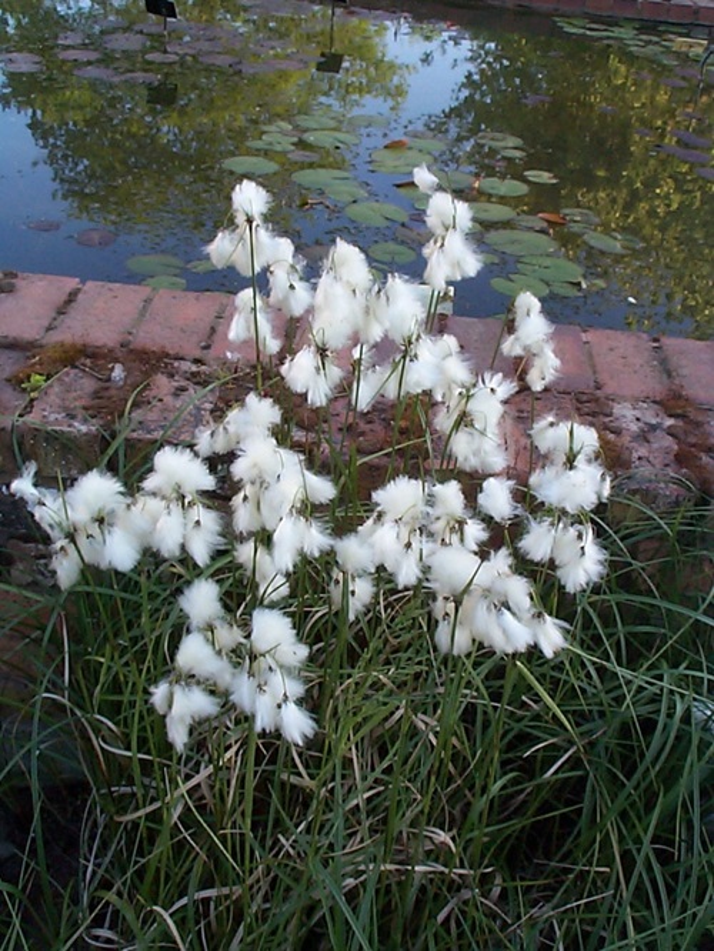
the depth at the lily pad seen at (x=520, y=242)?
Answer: 3.29 meters
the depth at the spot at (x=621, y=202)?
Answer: 3.62 meters
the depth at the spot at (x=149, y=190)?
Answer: 3.33 meters
